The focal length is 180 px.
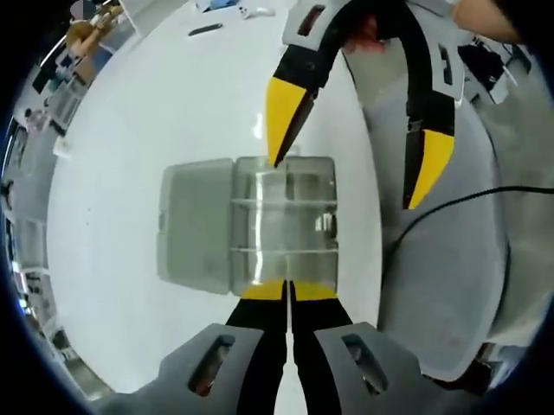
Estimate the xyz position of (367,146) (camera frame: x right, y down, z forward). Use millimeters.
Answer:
(131, -87, 264)

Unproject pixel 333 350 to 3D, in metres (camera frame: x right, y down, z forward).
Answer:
(0.016, 0.051, 0.045)

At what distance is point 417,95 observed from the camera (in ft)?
0.236

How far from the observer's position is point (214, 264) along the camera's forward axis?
0.205 m

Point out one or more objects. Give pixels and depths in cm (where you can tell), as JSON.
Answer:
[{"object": "clear plastic box", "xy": [283, 224]}, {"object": "white table", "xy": [156, 111], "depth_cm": 28.2}]

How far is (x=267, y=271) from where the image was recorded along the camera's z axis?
0.747ft

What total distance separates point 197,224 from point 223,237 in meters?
0.043

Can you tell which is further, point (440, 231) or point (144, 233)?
point (144, 233)

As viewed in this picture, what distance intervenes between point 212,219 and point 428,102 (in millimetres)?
241

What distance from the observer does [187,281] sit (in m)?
0.199

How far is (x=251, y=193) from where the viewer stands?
248mm

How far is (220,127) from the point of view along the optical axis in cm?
26.9

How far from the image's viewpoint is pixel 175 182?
0.231 meters

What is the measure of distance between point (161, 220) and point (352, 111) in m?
0.350

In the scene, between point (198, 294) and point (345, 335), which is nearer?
point (345, 335)

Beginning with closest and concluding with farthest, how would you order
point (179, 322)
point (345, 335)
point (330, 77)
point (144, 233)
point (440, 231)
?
point (345, 335)
point (440, 231)
point (179, 322)
point (144, 233)
point (330, 77)

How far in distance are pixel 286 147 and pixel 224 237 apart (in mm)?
150

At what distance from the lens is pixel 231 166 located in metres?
0.218
